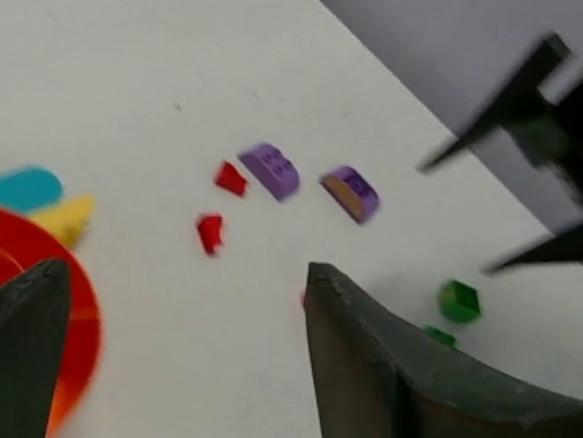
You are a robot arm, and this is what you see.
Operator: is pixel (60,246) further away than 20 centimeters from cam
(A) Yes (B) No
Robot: A
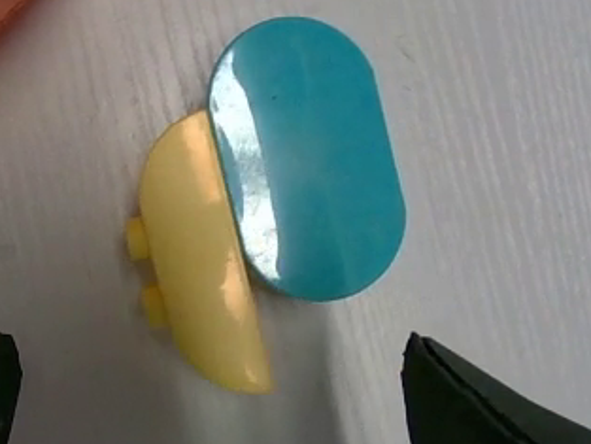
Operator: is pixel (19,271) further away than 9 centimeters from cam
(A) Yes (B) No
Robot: A
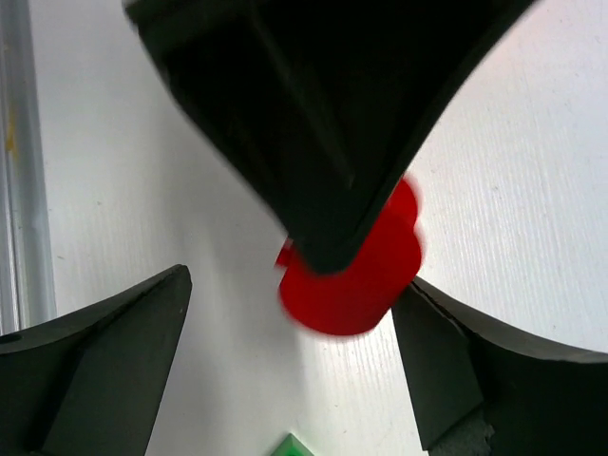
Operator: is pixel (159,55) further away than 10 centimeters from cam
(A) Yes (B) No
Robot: B
